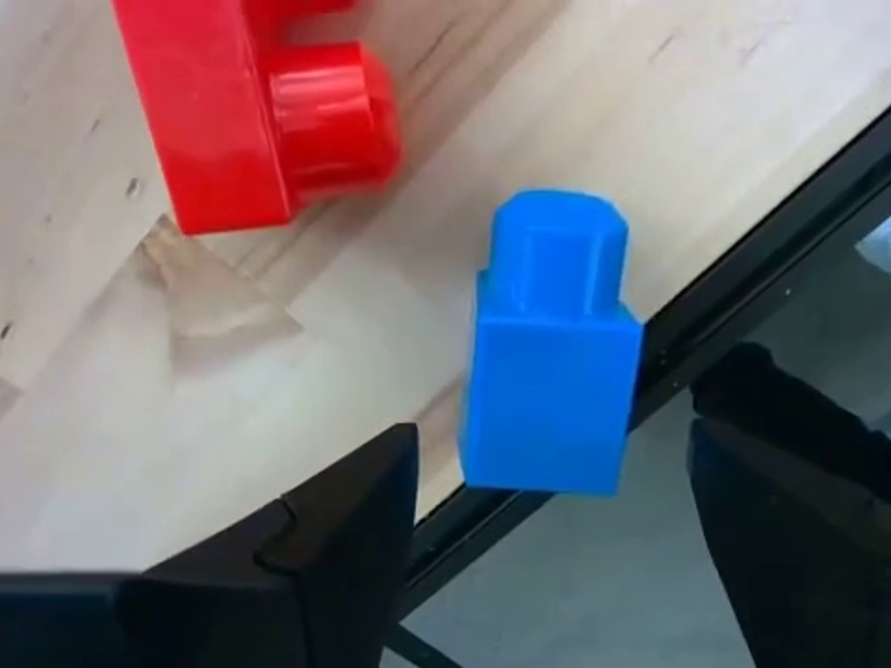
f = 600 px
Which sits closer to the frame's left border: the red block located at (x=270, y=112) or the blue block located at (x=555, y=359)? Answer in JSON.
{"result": "the red block"}
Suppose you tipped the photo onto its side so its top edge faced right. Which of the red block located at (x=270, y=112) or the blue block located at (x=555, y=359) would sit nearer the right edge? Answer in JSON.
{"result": "the red block"}
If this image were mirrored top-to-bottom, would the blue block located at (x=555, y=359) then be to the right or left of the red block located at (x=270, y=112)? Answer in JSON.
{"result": "right"}
